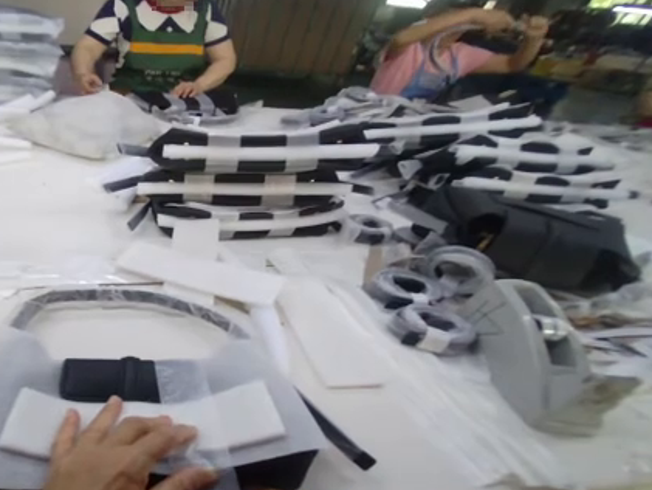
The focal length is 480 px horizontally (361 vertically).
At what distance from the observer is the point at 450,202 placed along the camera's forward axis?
32.96 inches

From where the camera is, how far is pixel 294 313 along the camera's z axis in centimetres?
61.1

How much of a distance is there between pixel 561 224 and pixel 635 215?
1.694ft

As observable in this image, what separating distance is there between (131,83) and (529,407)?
62.51 inches

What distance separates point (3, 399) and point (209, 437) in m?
0.17

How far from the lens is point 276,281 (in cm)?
64.9

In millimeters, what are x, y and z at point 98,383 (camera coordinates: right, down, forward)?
(-199, 166, 383)

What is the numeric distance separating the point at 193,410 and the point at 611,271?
2.214 ft

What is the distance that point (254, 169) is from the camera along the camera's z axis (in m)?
0.71

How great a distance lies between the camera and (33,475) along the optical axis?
0.28 meters

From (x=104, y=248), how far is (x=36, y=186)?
10.86 inches

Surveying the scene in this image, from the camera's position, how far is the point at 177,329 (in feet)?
1.65

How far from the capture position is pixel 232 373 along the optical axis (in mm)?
419

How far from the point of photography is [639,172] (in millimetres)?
1490

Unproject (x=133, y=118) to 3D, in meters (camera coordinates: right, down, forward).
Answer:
(-0.423, -0.380, 1.021)

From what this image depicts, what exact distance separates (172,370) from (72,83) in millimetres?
1399

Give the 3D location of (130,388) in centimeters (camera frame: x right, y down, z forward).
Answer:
(-17.0, 17.1, 38.8)

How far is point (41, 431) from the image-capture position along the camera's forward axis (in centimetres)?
31.1
